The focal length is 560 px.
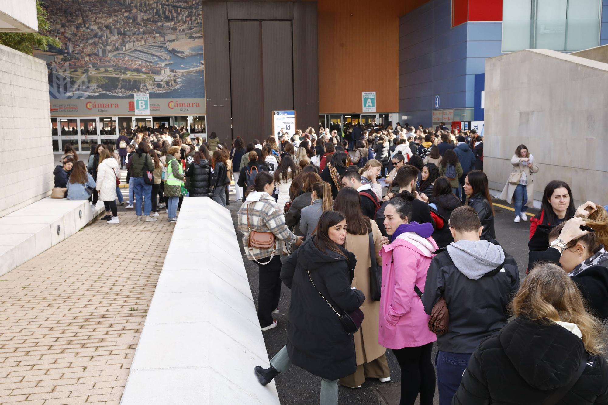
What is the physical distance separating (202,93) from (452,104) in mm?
15081

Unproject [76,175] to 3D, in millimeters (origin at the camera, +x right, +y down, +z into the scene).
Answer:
(-5204, -625, 12867)

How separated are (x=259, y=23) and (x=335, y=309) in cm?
3035

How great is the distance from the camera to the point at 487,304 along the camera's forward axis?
3543 mm

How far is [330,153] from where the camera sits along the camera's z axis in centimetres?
1212

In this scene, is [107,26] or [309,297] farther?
[107,26]

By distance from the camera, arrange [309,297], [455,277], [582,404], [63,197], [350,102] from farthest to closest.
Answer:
1. [350,102]
2. [63,197]
3. [309,297]
4. [455,277]
5. [582,404]

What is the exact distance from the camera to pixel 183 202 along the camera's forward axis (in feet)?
41.4

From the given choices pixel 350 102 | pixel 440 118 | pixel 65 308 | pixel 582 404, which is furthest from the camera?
pixel 350 102

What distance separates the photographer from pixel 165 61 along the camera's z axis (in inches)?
1350

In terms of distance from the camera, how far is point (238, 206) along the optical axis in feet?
51.4

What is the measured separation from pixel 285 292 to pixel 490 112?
39.3 ft

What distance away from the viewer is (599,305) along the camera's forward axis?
11.2 feet

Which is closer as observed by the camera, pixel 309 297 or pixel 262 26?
pixel 309 297

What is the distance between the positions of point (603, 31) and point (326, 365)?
1215 inches

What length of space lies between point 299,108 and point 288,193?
23058mm

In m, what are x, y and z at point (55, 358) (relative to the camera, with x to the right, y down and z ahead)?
(-2.23, 1.40, 5.05)

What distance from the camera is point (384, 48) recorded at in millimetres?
37344

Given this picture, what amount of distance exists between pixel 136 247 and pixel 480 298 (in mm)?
7810

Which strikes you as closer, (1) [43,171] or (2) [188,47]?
(1) [43,171]

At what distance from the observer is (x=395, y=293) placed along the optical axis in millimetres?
4312

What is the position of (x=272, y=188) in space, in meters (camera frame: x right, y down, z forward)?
(-0.37, -0.16, 6.62)

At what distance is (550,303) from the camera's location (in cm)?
238
